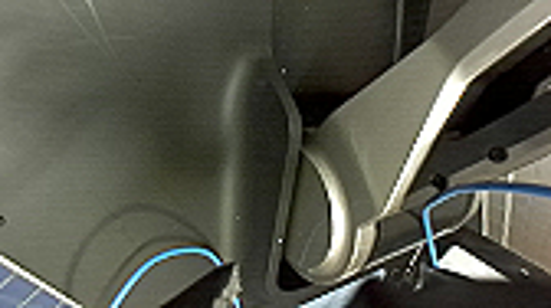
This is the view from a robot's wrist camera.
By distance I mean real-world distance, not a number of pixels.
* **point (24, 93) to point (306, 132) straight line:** 17.2 centimeters.
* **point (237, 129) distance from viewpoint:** 21.7 centimeters.
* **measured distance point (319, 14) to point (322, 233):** 20.1 centimeters.
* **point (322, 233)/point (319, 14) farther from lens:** Point (319, 14).
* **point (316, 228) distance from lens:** 21.5 centimeters.
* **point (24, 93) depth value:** 15.5 centimeters.
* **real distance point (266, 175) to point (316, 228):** 5.3 centimeters.
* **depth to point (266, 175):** 22.0 centimeters.
